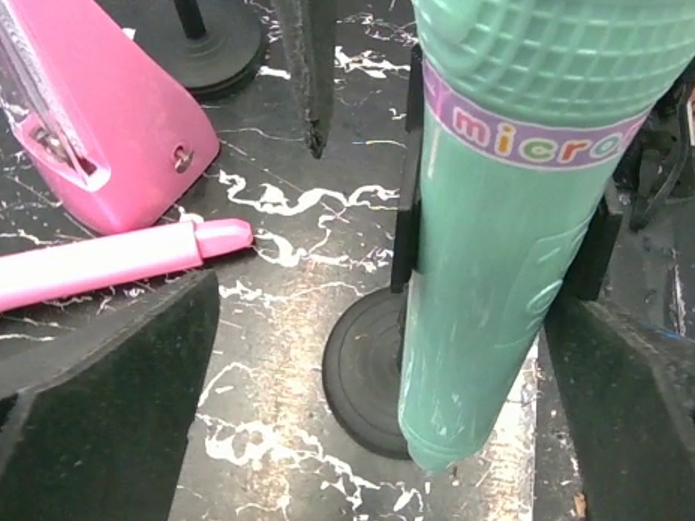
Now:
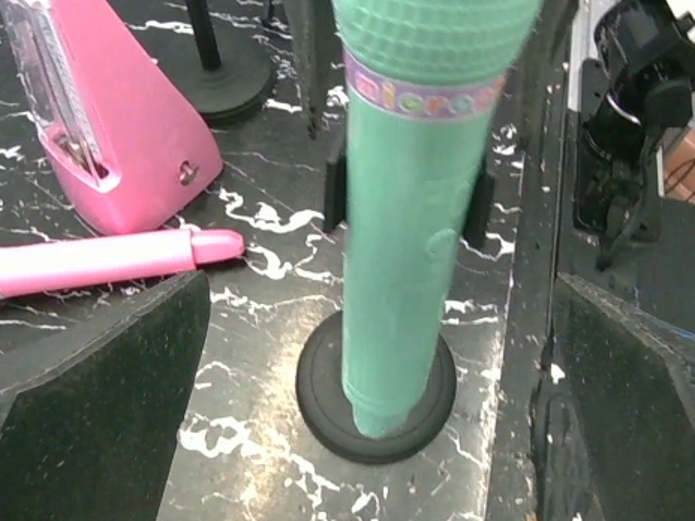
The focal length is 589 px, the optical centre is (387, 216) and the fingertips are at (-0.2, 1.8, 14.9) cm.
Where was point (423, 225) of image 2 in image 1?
[527, 283]
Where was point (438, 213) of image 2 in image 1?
[548, 268]
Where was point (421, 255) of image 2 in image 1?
[520, 313]
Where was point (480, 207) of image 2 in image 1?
[595, 252]
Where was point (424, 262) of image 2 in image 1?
[522, 320]
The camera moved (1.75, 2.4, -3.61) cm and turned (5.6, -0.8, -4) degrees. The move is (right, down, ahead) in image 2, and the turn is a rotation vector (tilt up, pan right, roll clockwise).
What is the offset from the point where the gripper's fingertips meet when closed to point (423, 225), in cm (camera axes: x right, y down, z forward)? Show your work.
In image 1: (527, 283)
Lens distortion: small
With the camera's turn undone = (527, 283) rotated by (-5.6, 0.8, 4) degrees = (531, 353)
Disparity in y = 353 - 225 = 128 px
Pixels from centre = 353 - 216 = 137 px
Depth = (focal length · move down - pixels from centre · move ahead) / disparity = (589 · 2.4 - 137 · (-3.61)) / 128 = (1413.6 - (-494.57)) / 128 = 1908.17 / 128 = 14.9 cm
Right of the camera = (x - centre x) · depth / focal length = (423 - 387) · 14.9 / 589 = 0.9 cm
Down from the camera = (y - centre y) · depth / focal length = (225 - 216) · 14.9 / 589 = 0.2 cm
From the fingertips = (right, down, depth) - fingertips = (0.9, 0.2, 14.9) - (-0.2, 1.8, 14.9) = (1.1, -1.6, 0.0) cm
Between the fingers? maybe
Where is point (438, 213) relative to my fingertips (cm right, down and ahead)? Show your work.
In image 1: (548, 268)
Lens distortion: small
With the camera's turn undone = (548, 268) rotated by (-5.6, 0.8, 4) degrees = (553, 339)
Disparity in y = 339 - 213 = 126 px
Pixels from centre = 339 - 216 = 123 px
Depth = (focal length · move down - pixels from centre · move ahead) / disparity = (589 · 2.4 - 123 · (-3.61)) / 126 = (1413.6 - (-444.03)) / 126 = 1857.63 / 126 = 14.7 cm
Right of the camera = (x - centre x) · depth / focal length = (438 - 387) · 14.7 / 589 = 1.3 cm
Down from the camera = (y - centre y) · depth / focal length = (213 - 216) · 14.7 / 589 = -0.1 cm
From the fingertips = (right, down, depth) - fingertips = (1.3, -0.1, 14.7) - (-0.2, 1.8, 14.9) = (1.5, -1.9, -0.2) cm
Between the fingers? maybe
